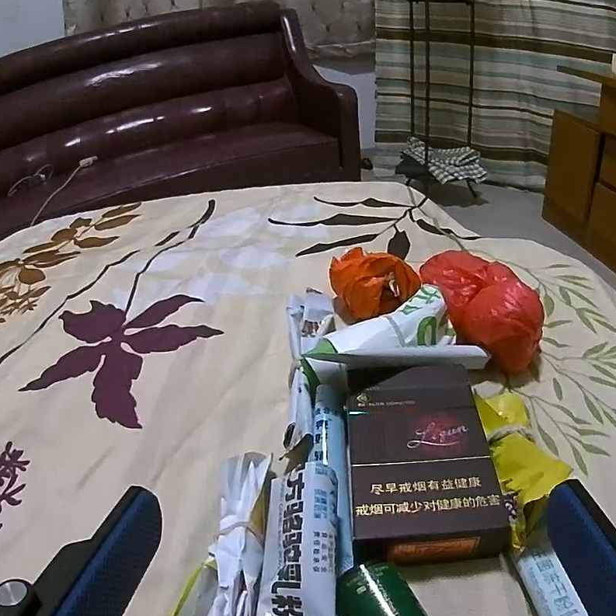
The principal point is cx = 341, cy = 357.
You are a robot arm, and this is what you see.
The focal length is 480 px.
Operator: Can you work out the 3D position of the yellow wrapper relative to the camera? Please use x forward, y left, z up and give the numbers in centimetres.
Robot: (16.2, -6.4, -4.2)
